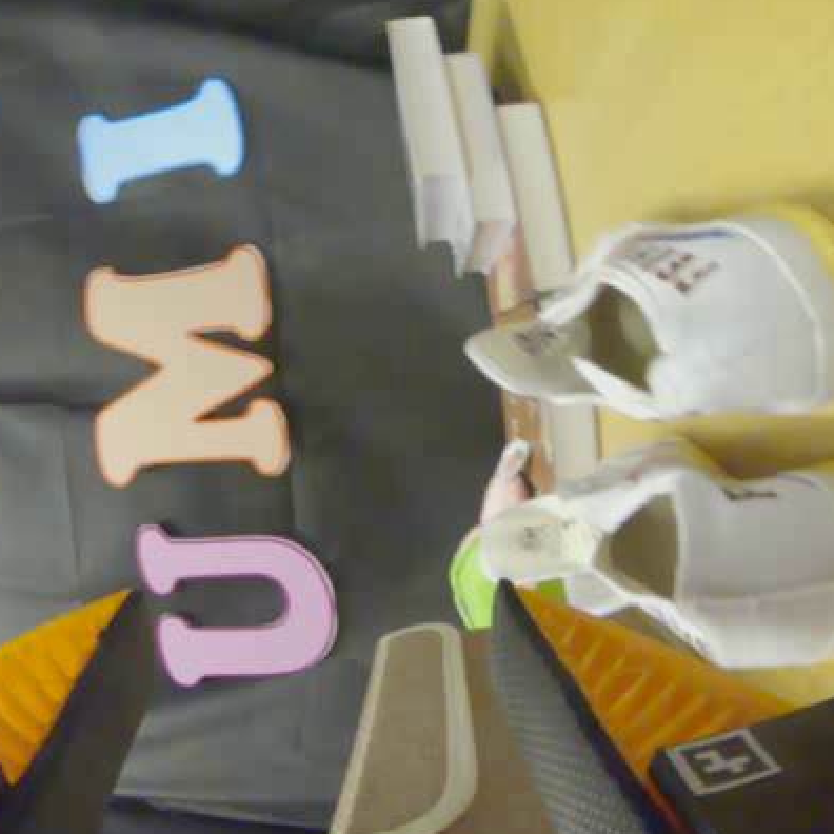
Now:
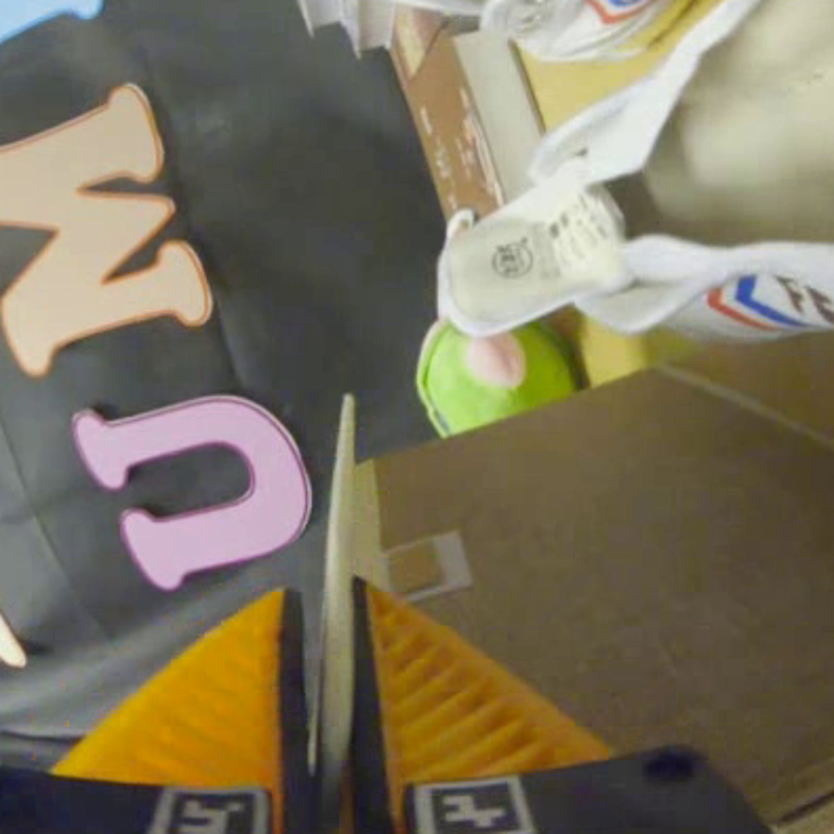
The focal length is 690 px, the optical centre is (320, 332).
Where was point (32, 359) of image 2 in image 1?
[115, 471]
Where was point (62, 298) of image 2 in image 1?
[154, 425]
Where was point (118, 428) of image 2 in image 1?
[178, 545]
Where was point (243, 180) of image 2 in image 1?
[337, 355]
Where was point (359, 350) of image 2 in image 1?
[407, 526]
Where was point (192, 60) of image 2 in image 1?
[311, 233]
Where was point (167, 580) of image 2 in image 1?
[186, 678]
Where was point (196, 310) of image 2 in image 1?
[273, 462]
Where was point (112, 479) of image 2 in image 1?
[161, 585]
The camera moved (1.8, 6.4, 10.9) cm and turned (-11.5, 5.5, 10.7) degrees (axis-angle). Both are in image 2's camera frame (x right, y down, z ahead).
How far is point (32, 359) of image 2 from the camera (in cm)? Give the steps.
Same point in image 1: (115, 471)
Lens distortion: too large to triangulate
Depth ≈ 95.9 cm
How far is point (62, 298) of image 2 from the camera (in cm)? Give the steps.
Same point in image 1: (154, 425)
Lens distortion: too large to triangulate
Depth ≈ 93.6 cm
